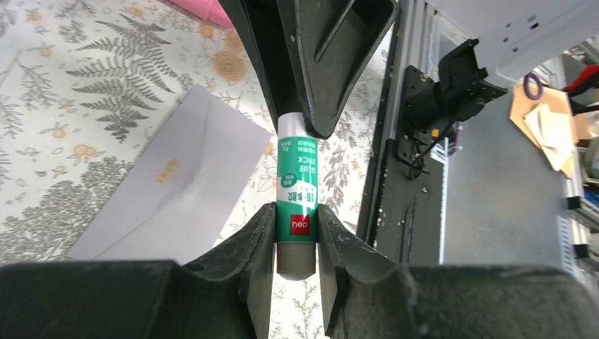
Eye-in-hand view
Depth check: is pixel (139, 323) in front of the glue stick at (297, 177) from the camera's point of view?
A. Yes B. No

A. Yes

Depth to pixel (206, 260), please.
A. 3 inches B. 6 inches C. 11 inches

A. 3 inches

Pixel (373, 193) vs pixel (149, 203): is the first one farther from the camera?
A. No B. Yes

B. Yes

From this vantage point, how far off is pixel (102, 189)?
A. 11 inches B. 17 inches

A. 11 inches

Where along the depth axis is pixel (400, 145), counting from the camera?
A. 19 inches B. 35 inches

A. 19 inches

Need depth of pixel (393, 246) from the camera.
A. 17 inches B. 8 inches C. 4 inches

A. 17 inches

